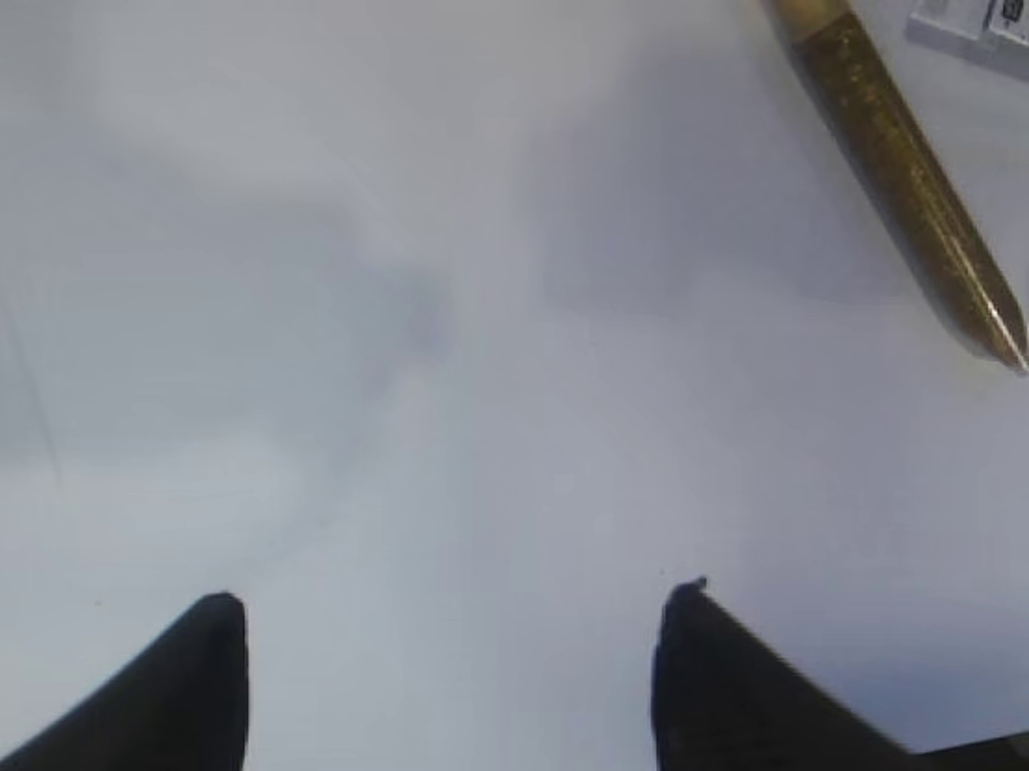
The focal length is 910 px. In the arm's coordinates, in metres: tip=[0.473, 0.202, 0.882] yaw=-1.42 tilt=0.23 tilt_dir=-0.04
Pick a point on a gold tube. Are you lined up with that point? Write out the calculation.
Gold tube: at (877, 130)
Where the gripper would land: (427, 472)
Error right in the picture: about 0.106 m
Error up in the picture: about 0.084 m
Picture right, in the arm's axes = (cos(yaw), sin(yaw)) = (cos(-1.42), sin(-1.42)) = (0.150, -0.989)
Picture up, in the arm's axes = (-sin(yaw), cos(yaw)) = (0.989, 0.150)
Move = error right * picture right + error up * picture up = 0.106 * (0.150, -0.989) + 0.084 * (0.989, 0.150) = (0.099, -0.092) m
New position = tip + move = (0.473, 0.202) + (0.099, -0.092) = (0.572, 0.110) m
Distance to move = sqrt(0.099^2 + (-0.092)^2) = 0.135 m
Lined up (within 0.02 m)? 0.135 >= 0.02, so no
